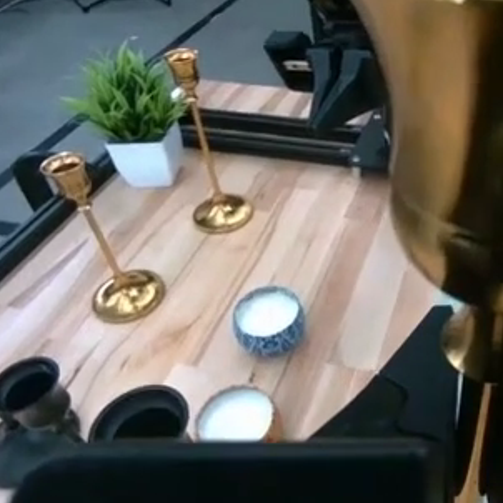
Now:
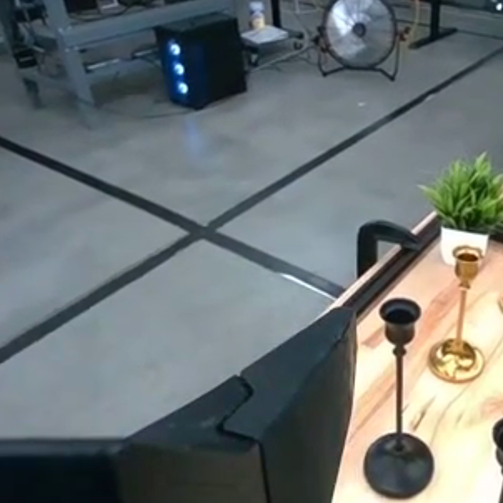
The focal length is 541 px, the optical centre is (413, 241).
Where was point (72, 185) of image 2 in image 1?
out of view
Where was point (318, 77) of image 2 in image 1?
[78, 14]
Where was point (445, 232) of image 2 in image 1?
[112, 149]
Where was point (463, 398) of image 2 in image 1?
[133, 338]
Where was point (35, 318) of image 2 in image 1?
out of view
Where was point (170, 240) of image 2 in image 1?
out of view
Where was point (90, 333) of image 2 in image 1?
out of view
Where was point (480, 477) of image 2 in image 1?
hidden
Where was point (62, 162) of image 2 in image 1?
out of view
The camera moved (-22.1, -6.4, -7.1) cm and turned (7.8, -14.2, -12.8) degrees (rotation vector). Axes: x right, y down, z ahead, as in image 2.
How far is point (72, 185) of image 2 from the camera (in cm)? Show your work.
In image 1: out of view, so can't triangulate
Depth by eye ≈ 281.0 cm
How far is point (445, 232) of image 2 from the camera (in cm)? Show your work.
In image 1: (112, 149)
Lens distortion: small
With the camera's turn undone = (112, 149) rotated by (-7.8, 14.2, 12.8) degrees = (288, 185)
Shift in x = 288 - 445 = -157 px
Pixels from centre = 288 - 413 = -125 px
Depth = (focal length × move right - pixels from centre × move ahead) / shift = (541 × (-22.1) - (-125) × (-7.1)) / (-157) = (-11956.1 - 887.5) / (-157) = -12843.6 / (-157) = 81.8 cm
